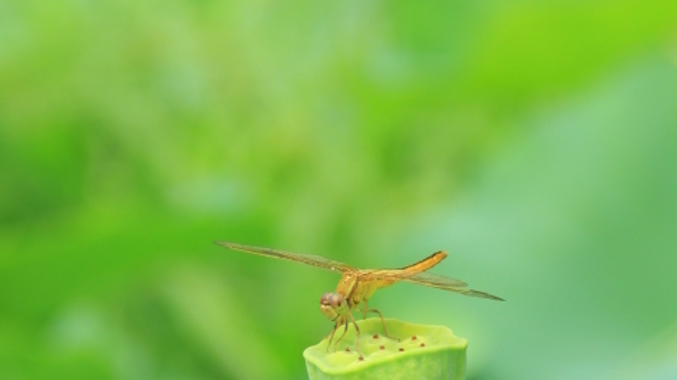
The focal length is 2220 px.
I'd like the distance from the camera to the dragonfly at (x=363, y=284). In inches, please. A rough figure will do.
~25 in
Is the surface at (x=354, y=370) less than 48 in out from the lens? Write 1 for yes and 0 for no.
1
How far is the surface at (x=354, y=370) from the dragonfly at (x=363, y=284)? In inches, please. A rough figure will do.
~3 in
